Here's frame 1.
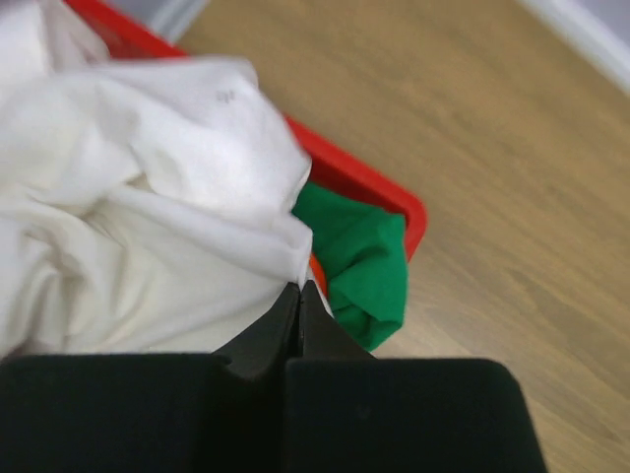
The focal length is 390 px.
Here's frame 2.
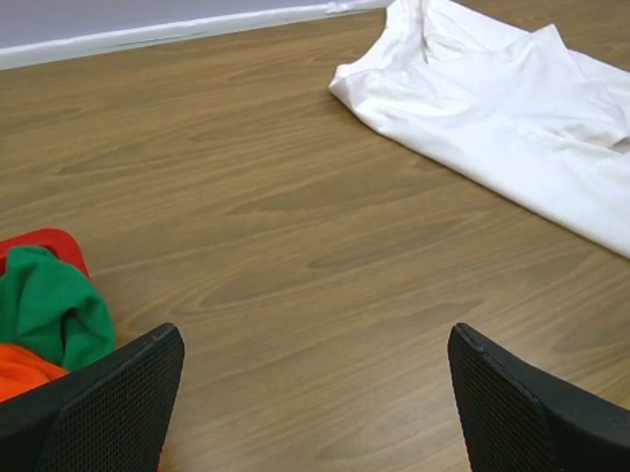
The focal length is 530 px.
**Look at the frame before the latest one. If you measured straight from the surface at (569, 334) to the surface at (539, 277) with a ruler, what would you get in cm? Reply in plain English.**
Approximately 7 cm.

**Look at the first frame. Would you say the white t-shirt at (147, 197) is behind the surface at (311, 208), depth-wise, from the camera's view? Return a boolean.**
false

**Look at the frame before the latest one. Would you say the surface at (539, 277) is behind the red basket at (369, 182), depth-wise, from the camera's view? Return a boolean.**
true

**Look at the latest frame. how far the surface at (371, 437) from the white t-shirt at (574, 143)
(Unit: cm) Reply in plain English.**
Somewhere around 39 cm.

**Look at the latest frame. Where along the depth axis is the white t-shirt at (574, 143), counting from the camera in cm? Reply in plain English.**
It's 56 cm away.

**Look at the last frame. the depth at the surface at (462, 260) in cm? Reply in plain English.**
I'd say 47 cm.

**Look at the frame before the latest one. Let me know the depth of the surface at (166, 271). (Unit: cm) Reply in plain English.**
The depth is 19 cm.

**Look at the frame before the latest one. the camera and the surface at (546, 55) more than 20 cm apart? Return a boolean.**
true

